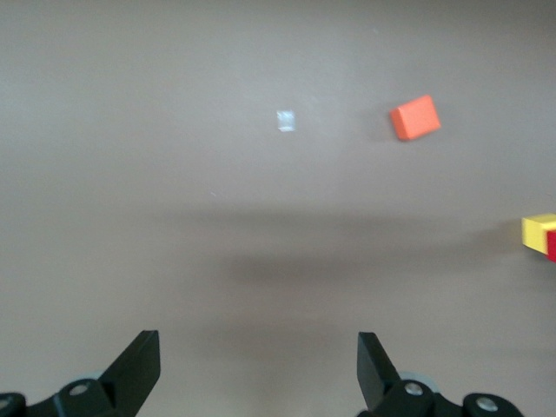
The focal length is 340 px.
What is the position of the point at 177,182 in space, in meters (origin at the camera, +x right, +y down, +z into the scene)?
(-0.172, -0.051, 0.562)

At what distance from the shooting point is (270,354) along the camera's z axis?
24.48 inches

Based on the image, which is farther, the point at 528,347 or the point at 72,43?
the point at 528,347

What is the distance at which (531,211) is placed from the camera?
561mm

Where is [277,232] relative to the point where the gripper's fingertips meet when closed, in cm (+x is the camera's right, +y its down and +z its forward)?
(0.5, -2.8, 41.2)

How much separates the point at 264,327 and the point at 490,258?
0.41m

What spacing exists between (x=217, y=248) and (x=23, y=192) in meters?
0.35

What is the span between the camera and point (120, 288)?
1.978ft

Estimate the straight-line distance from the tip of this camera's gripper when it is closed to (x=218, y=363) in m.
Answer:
0.53

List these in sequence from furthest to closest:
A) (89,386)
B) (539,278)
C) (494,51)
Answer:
(539,278)
(494,51)
(89,386)

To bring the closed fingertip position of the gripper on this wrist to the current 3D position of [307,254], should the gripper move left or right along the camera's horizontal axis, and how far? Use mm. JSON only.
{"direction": "right", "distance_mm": 57}

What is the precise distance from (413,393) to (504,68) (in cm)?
58.5

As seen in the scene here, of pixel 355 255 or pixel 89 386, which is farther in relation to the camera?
pixel 355 255

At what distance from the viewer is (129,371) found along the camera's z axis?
0.12 meters

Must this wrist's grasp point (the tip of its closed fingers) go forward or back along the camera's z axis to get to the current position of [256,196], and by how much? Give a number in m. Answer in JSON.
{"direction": "forward", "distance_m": 0.400}

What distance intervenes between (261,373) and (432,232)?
40.3 cm

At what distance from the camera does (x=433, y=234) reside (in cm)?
57.2

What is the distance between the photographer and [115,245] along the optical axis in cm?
58.7

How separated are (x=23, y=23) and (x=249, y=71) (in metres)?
0.35

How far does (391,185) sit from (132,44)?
1.537 ft

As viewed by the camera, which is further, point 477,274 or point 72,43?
point 477,274

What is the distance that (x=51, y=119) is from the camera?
545 millimetres

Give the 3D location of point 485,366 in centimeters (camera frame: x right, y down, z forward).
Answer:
(38.0, 28.6, 61.9)

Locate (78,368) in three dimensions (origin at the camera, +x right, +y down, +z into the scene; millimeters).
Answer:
(-386, 299, 637)

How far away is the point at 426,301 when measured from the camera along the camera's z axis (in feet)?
1.96

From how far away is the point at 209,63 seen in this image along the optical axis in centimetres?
52.3

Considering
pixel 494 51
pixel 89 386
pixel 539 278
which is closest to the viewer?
pixel 89 386
